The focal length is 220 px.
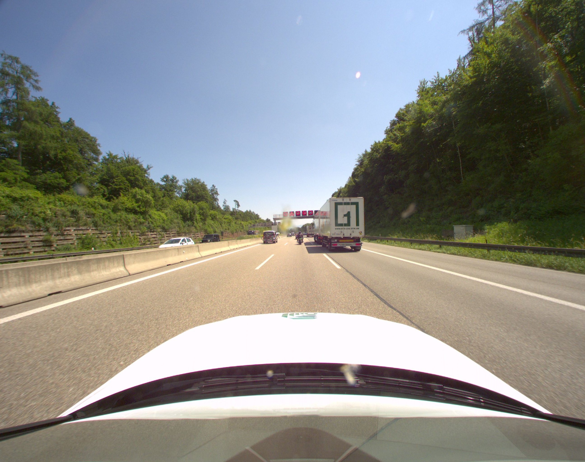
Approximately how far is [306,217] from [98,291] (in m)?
62.1

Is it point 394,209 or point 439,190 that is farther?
point 394,209

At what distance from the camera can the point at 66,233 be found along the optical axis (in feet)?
91.5

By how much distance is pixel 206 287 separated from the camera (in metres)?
6.11

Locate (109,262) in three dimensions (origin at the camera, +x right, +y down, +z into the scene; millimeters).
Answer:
(-6437, 1126, 7546)

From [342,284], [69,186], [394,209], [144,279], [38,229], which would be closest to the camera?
[342,284]

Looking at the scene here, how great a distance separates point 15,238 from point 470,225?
4281 cm

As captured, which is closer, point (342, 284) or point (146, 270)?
point (342, 284)

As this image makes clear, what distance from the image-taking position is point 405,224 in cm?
2932

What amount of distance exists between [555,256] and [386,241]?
1651cm

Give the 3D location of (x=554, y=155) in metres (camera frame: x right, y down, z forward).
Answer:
(16.04, -4.53, 13.62)

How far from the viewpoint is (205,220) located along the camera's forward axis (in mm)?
72879

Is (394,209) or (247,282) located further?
(394,209)

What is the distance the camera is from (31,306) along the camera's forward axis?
4716mm

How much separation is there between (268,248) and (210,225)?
5923 cm

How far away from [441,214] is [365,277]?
887 inches

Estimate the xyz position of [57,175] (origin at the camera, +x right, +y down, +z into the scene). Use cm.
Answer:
(-4759, -1070, 4353)

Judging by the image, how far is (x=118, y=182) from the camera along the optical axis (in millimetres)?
61355

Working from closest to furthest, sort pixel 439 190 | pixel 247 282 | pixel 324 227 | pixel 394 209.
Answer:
pixel 247 282
pixel 324 227
pixel 439 190
pixel 394 209

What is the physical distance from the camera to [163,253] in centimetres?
1060

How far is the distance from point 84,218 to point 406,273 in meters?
41.2

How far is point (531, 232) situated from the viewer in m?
12.0

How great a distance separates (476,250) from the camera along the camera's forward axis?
1206cm
